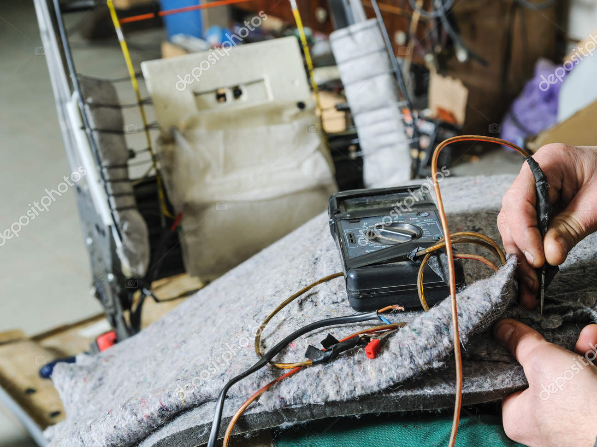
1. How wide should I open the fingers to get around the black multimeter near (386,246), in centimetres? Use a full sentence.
A grasp on the black multimeter near (386,246) requires a jaw opening of about 8.7 cm.
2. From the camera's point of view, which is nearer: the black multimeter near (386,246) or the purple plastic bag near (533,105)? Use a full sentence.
Depth-wise, of the black multimeter near (386,246) and the purple plastic bag near (533,105), the nearer is the black multimeter.
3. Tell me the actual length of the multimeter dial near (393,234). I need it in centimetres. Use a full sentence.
The object referred to as the multimeter dial near (393,234) is roughly 4.7 cm long.
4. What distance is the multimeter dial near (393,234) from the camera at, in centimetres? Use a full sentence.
In this image, the depth of the multimeter dial near (393,234) is roughly 63.0 cm.
